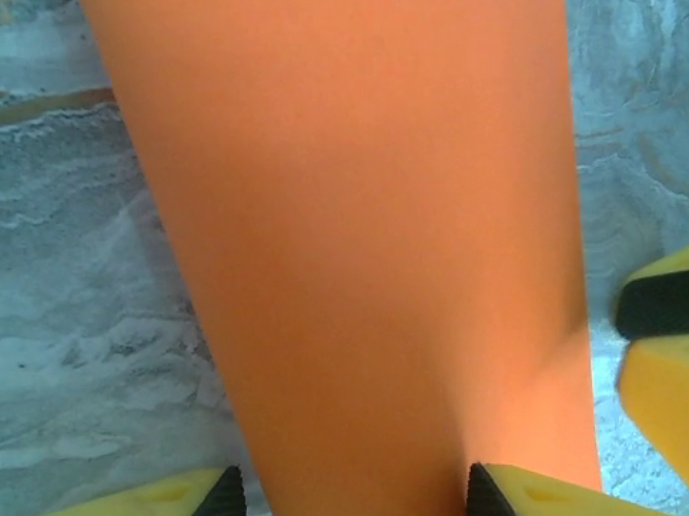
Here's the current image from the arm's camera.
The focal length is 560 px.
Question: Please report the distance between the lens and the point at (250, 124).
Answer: 7.3 cm.

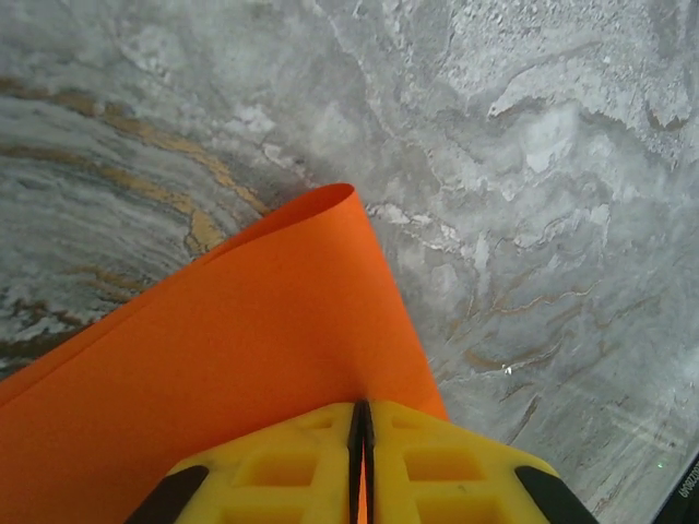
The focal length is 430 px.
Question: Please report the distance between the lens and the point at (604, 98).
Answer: 12.3 cm.

